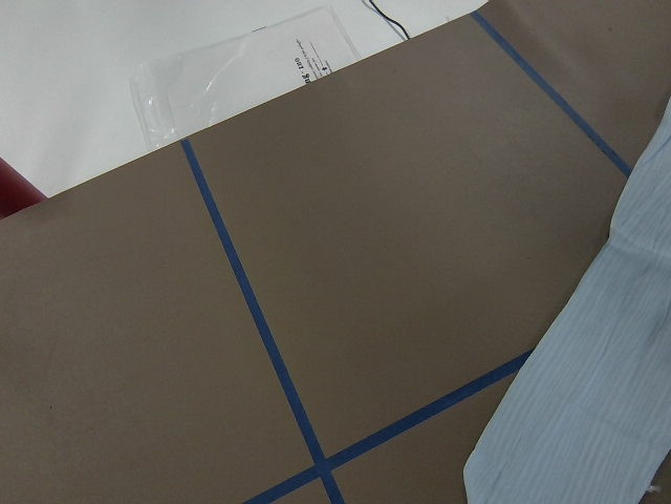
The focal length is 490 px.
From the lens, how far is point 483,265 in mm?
475

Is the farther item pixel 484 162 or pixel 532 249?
pixel 484 162

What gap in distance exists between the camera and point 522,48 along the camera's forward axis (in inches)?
23.25

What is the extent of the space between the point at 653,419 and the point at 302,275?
32.8 cm

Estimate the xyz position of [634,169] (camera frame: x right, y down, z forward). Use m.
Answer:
(0.307, -0.087, 0.499)

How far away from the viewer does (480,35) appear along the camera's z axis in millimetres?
608

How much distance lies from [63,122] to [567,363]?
30.60 inches

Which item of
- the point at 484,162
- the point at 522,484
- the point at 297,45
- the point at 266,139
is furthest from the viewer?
the point at 297,45

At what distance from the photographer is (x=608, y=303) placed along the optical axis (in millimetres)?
444

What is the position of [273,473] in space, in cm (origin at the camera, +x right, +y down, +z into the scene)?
(-5.3, 18.5, 41.3)

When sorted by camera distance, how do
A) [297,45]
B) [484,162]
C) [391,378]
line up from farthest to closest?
[297,45] > [484,162] > [391,378]

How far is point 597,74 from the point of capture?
0.561 m

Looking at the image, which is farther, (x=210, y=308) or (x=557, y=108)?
(x=557, y=108)

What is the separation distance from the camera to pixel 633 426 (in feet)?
1.298

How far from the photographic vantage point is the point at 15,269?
0.531 m

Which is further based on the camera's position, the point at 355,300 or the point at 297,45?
the point at 297,45

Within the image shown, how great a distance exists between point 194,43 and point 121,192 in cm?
37.3

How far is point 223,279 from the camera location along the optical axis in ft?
1.636

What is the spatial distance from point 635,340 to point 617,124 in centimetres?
24.4

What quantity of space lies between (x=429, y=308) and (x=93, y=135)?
58.6cm

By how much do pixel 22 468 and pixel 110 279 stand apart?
189mm

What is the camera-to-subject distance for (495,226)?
491mm

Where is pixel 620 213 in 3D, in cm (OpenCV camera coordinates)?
(28.0, -4.1, 47.9)
